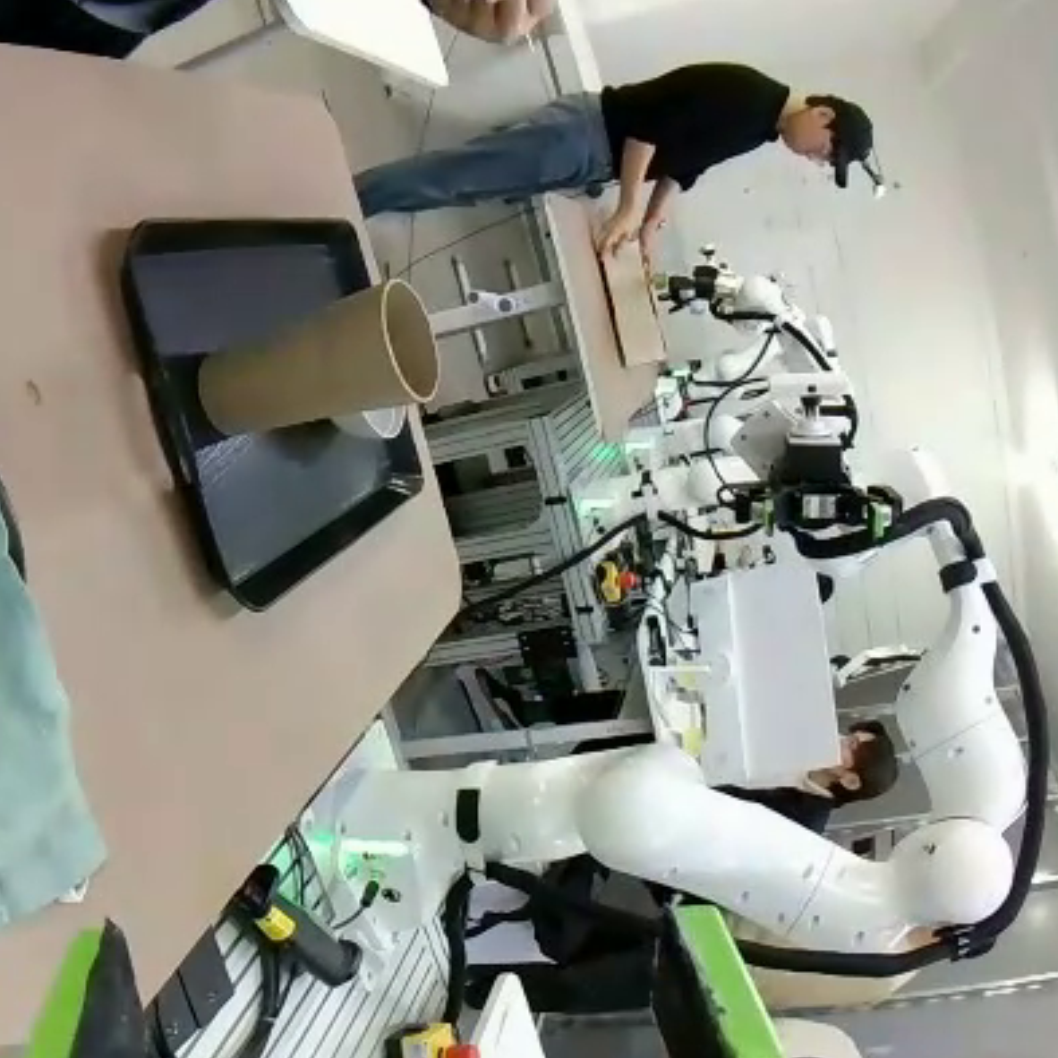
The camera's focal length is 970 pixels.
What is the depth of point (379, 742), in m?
1.19
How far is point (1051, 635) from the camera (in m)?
4.28
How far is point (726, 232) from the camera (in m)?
4.72
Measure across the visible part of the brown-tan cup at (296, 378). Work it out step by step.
True size ≈ 17.3 cm
Endpoints: (205, 409), (432, 333)
Apparent size = √((432 - 205)² + (409 - 333)²) = 239 px
